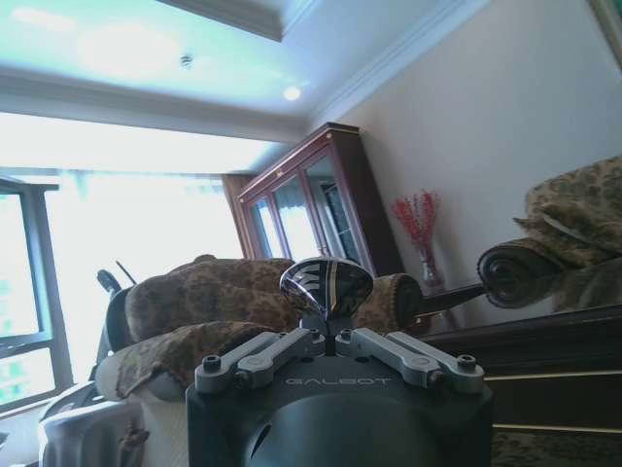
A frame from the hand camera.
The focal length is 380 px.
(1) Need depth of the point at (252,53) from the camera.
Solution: The point at (252,53) sits about 2744 millimeters away.
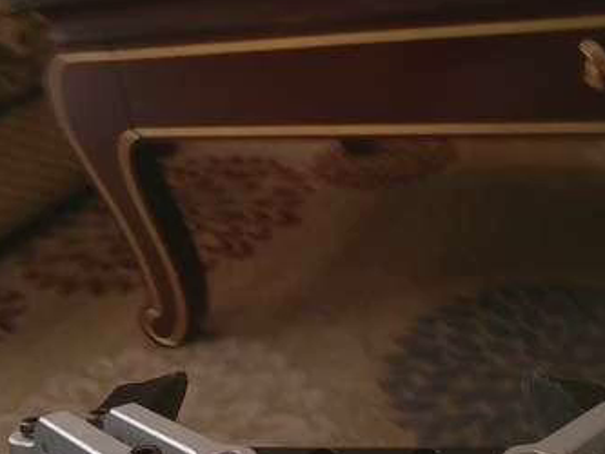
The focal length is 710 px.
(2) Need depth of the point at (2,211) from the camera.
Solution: The point at (2,211) sits about 1282 millimeters away.
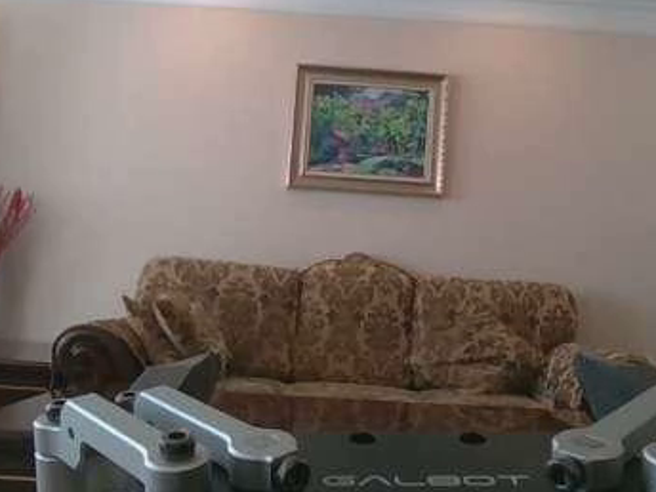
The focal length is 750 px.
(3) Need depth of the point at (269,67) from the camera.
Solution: The point at (269,67) sits about 3757 millimeters away.
